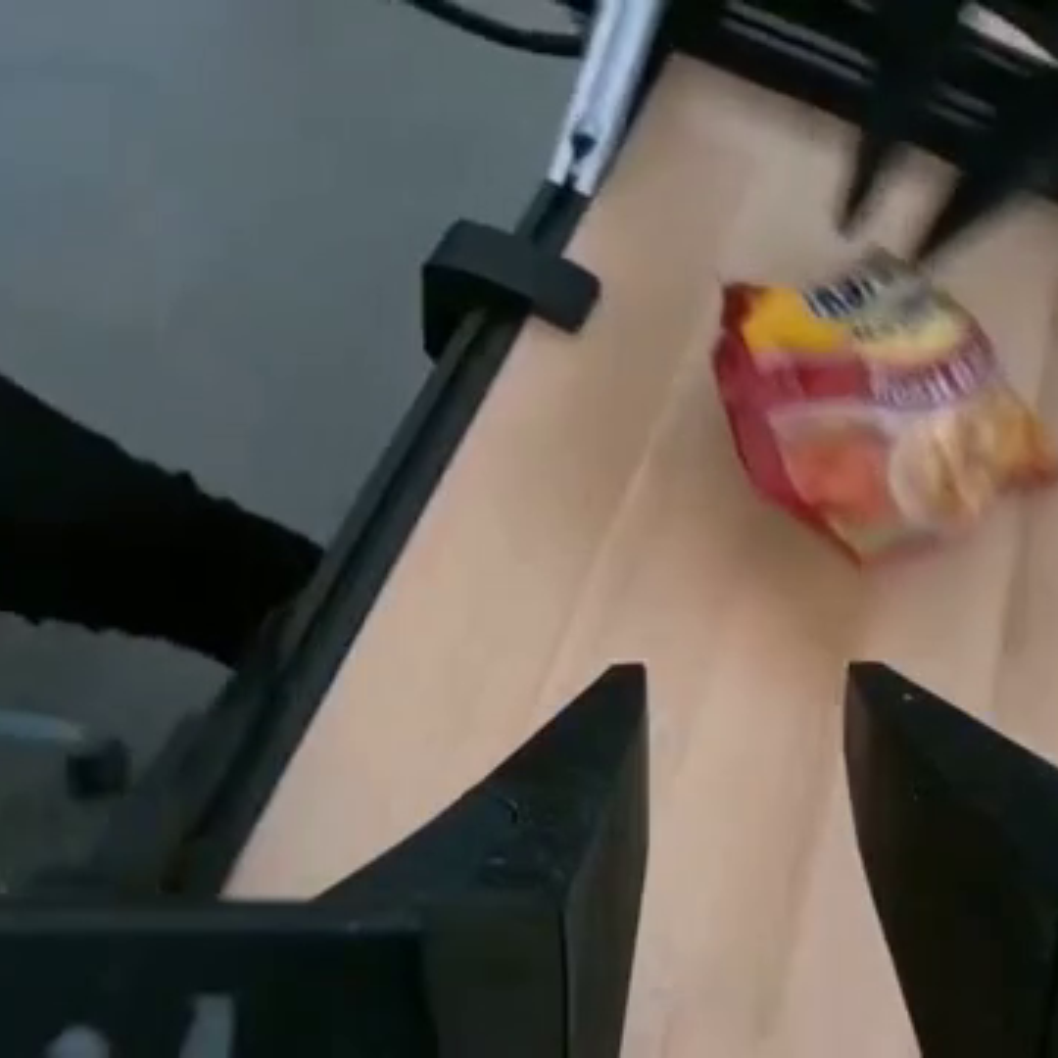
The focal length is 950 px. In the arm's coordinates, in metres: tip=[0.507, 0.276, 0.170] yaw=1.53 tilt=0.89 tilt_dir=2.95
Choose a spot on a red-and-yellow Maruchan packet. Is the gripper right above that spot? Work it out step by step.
Red-and-yellow Maruchan packet: at (886, 427)
Going straight down, the gripper lands at: (588, 917)
Gap right in the image: about 0.081 m
Gap up in the image: about 0.137 m
Image right, in the arm's axes = (cos(yaw), sin(yaw)) = (cos(1.53), sin(1.53)) = (0.041, 0.999)
Image up, in the arm's axes = (-sin(yaw), cos(yaw)) = (-0.999, 0.041)
Move = gap right * image right + gap up * image up = 0.081 * (0.041, 0.999) + 0.137 * (-0.999, 0.041) = (-0.134, 0.087) m
New position = tip + move = (0.507, 0.276) + (-0.134, 0.087) = (0.373, 0.363) m
Distance to move = sqrt((-0.134)^2 + 0.087^2) = 0.160 m
Lined up (within 0.02 m)? 0.160 >= 0.02, so no
